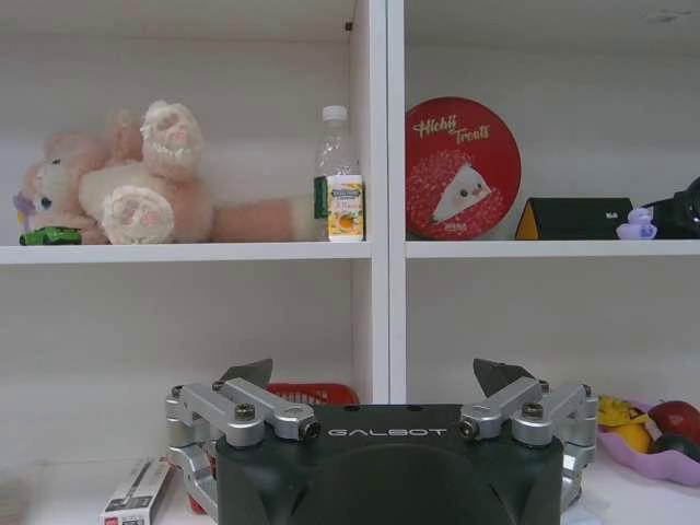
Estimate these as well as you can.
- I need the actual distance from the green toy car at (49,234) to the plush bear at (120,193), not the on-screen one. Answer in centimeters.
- 12 centimeters
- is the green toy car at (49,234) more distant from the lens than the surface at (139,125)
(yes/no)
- no
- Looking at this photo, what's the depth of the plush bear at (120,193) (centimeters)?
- 46 centimeters
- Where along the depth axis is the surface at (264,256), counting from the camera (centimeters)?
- 46 centimeters
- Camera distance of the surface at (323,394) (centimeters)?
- 70 centimeters
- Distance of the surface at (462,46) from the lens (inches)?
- 28 inches
